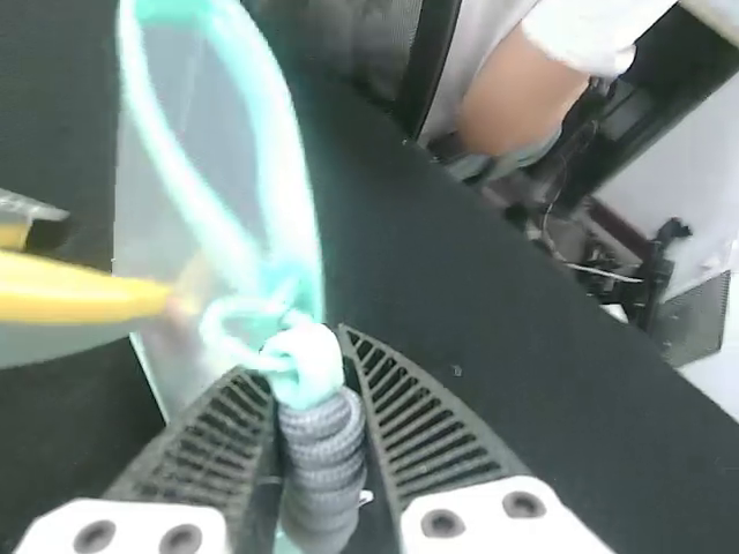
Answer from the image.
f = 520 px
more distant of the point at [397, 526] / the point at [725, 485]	point at [725, 485]
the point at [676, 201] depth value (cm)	138.5
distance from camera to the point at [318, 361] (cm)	10.5
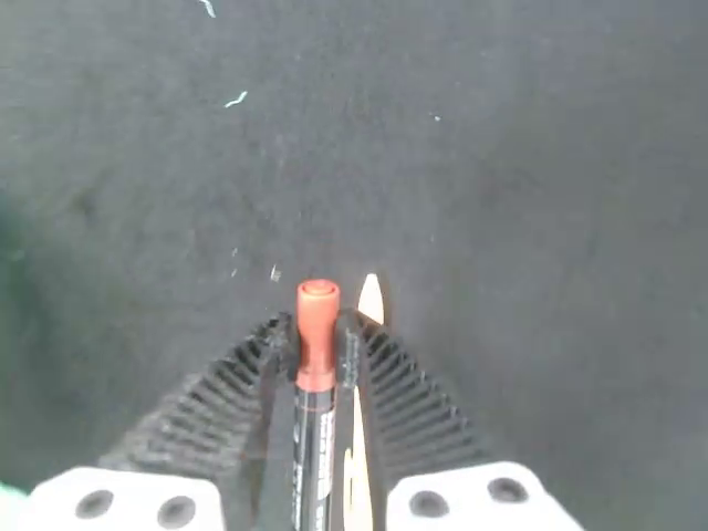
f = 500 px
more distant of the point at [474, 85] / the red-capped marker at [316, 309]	point at [474, 85]
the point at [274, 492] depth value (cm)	22.6
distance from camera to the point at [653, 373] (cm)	23.2
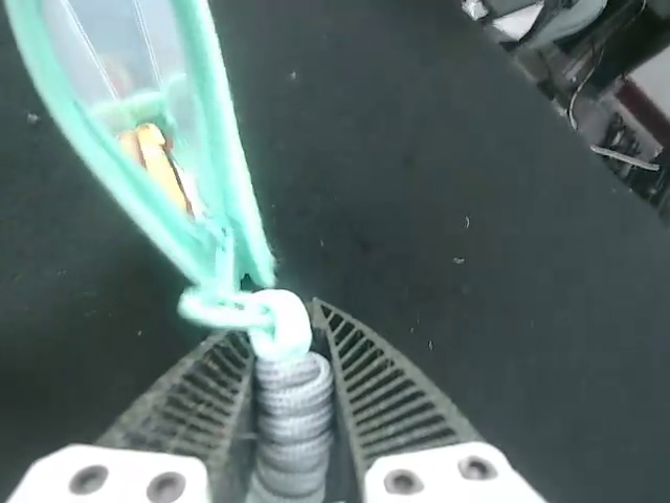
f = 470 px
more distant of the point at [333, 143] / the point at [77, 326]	point at [333, 143]
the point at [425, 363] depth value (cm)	34.2
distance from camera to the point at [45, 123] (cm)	30.6
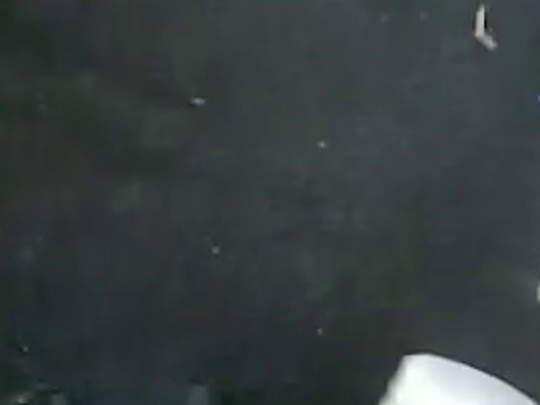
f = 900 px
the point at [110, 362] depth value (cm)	12.2
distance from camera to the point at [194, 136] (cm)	11.5
